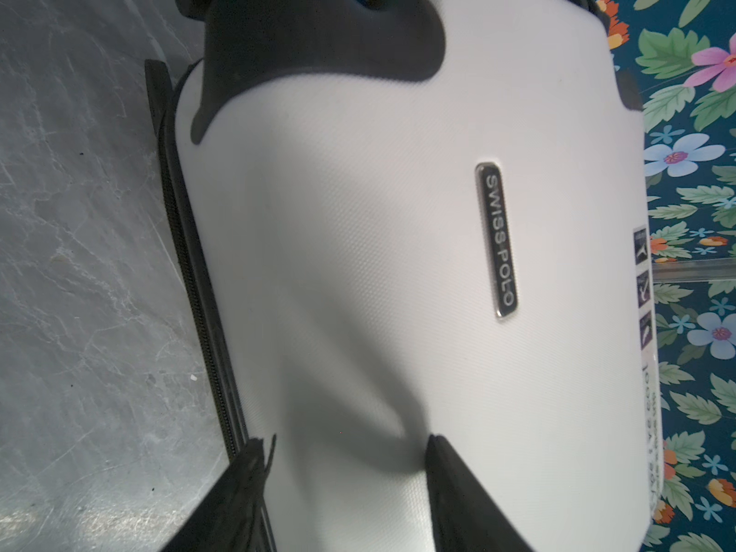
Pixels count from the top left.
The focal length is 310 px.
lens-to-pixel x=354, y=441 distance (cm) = 9
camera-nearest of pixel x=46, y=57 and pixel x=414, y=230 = pixel x=414, y=230
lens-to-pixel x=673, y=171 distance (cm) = 51
